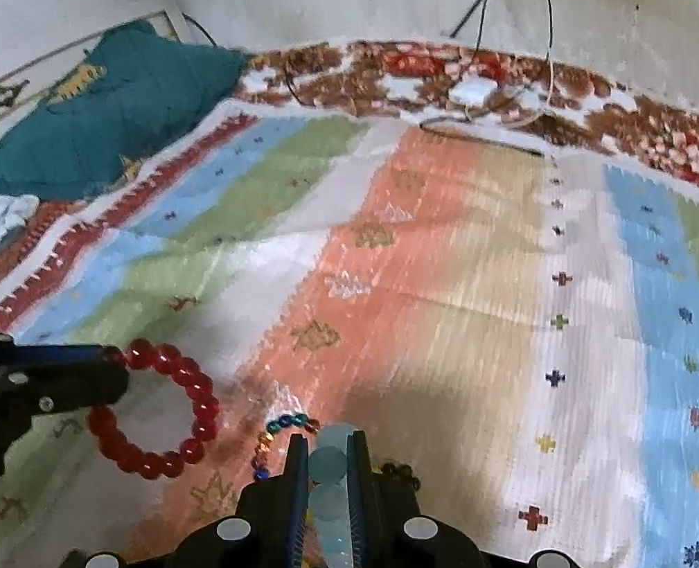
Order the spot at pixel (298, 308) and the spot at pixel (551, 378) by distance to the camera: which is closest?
spot at pixel (551, 378)

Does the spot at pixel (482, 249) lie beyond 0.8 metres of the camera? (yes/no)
No

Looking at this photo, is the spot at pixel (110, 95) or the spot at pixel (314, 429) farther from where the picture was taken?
spot at pixel (110, 95)

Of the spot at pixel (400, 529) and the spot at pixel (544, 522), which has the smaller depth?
spot at pixel (400, 529)

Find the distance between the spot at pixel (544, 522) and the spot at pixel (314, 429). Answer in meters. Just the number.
0.163

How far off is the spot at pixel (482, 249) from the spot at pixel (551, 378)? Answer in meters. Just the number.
0.157

